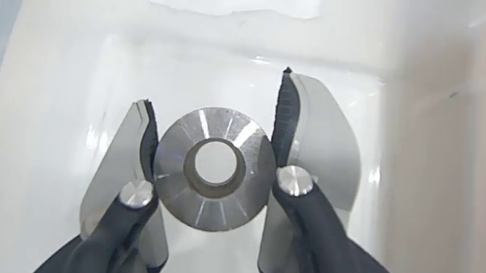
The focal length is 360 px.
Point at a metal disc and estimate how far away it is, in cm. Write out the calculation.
Location: (215, 194)
Edge pixels: (199, 228), (229, 109)
Apparent size = √((229 − 199)² + (228 − 109)²) = 123 px
True size ≈ 3.9 cm
Distance from the camera = focal length × true size ÷ apparent size = 360 × 3.9 ÷ 123 = 11.4 cm
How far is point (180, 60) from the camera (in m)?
0.212
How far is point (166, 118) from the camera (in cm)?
20.5
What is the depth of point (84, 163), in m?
0.196
